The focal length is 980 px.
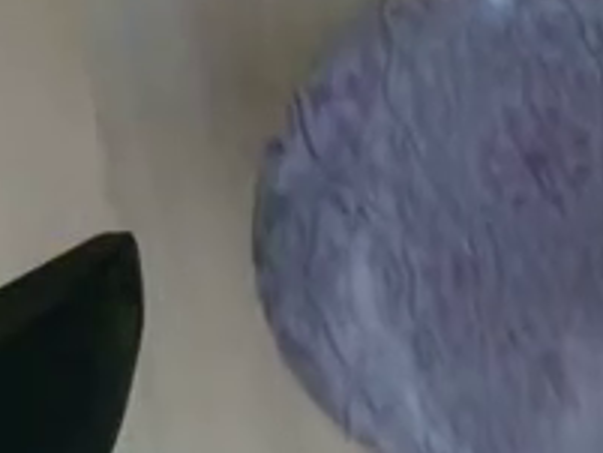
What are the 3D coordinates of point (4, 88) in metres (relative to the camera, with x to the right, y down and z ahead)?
(-0.043, -0.020, 0.148)

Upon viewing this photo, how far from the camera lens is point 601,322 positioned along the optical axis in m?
0.098

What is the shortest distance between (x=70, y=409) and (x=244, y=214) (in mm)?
58

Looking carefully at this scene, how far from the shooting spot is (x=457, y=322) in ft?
0.330

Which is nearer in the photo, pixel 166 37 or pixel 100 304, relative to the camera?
pixel 100 304

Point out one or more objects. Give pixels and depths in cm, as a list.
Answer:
- round patterned tin (550, 220): 9.5 cm

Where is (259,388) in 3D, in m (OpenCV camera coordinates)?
(-0.006, 0.025, 0.157)

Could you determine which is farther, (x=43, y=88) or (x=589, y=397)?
(x=43, y=88)

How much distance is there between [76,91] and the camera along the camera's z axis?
14.5 cm

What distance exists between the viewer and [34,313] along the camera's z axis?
0.088m

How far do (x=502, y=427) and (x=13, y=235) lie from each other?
0.085 m

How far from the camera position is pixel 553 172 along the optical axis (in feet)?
0.306

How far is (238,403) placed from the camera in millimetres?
158

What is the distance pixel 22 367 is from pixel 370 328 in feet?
0.115

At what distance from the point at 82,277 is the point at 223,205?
0.052m

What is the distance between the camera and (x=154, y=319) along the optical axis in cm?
15.6

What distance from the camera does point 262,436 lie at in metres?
0.160
